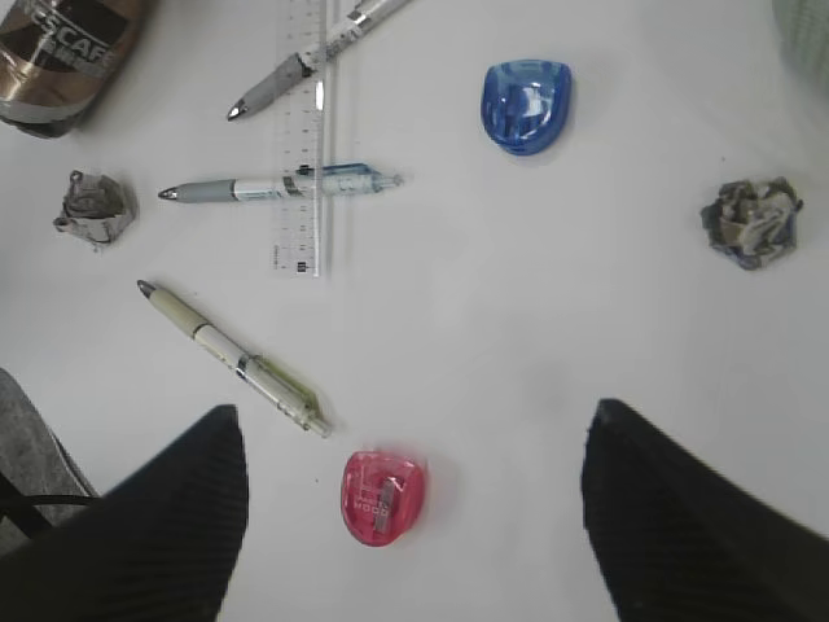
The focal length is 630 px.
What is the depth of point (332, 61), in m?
0.33
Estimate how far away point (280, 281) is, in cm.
34.1
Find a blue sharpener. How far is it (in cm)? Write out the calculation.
Location: (525, 104)
Opposite edges: (518, 155), (531, 60)
Span in pixels = √((531 - 518)² + (155 - 60)²) = 96 px
Physical span ≈ 4.1 cm
Distance = focal length × physical span / span in pixels = 630 × 4.1 / 96 = 26.9 cm
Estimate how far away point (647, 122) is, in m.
0.27
